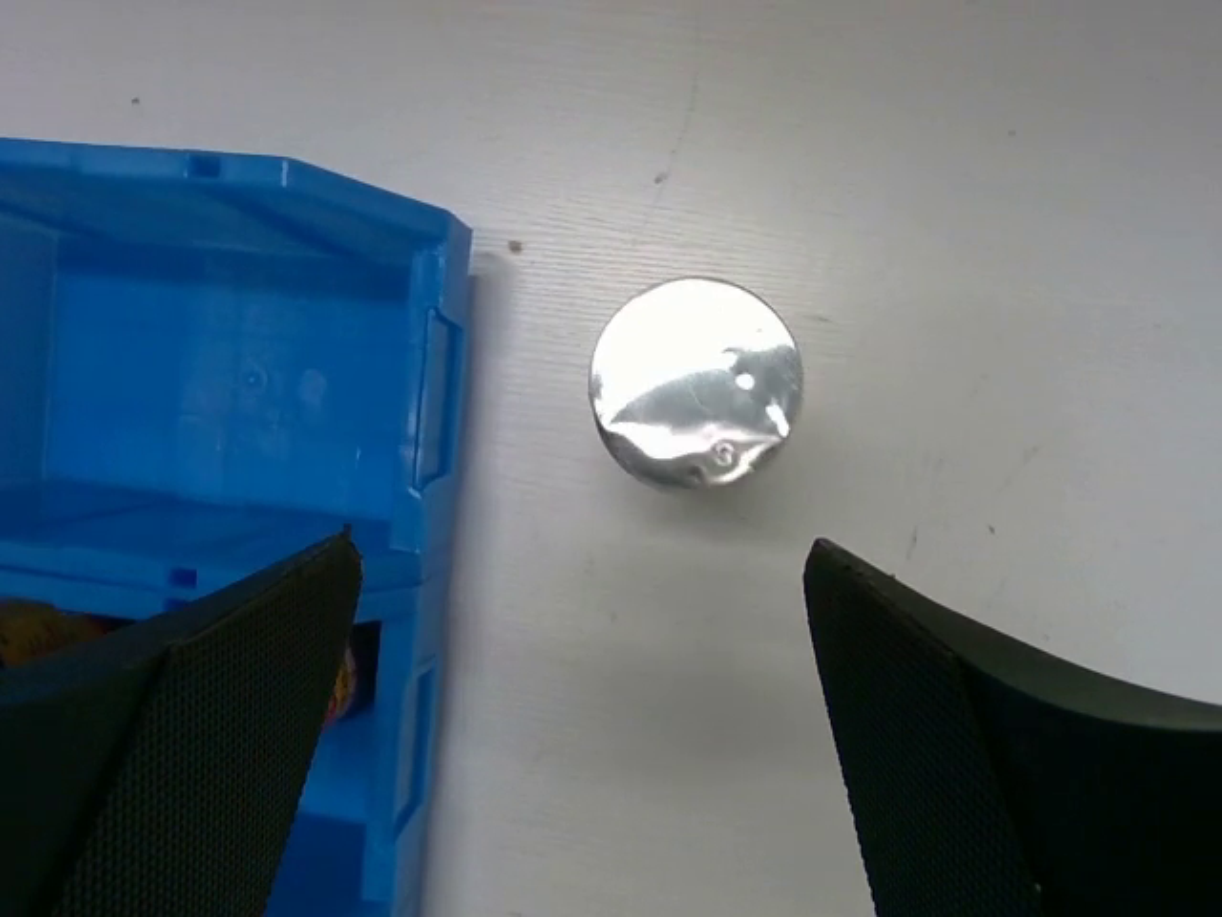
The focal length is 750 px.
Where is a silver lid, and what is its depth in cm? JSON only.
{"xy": [697, 363], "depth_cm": 19.8}
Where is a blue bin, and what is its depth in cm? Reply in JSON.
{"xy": [235, 329], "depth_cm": 36.6}
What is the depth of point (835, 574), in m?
0.130
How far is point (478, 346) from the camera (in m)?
0.355
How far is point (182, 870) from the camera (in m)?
0.089
